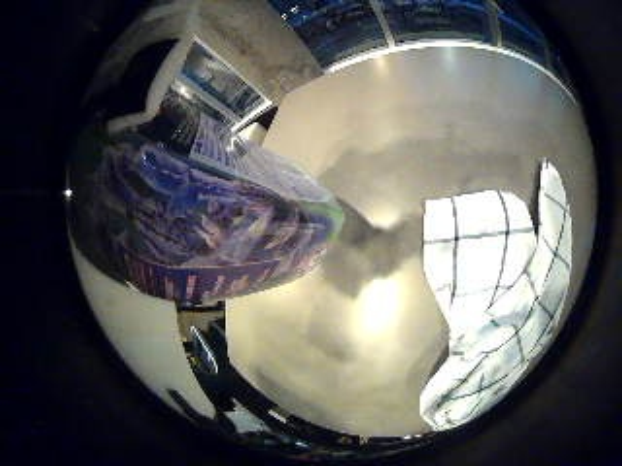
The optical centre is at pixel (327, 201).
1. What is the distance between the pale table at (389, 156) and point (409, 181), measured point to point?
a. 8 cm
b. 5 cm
b
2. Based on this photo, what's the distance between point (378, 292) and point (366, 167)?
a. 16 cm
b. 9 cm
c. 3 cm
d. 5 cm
a
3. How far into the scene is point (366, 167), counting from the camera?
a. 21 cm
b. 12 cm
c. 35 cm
a
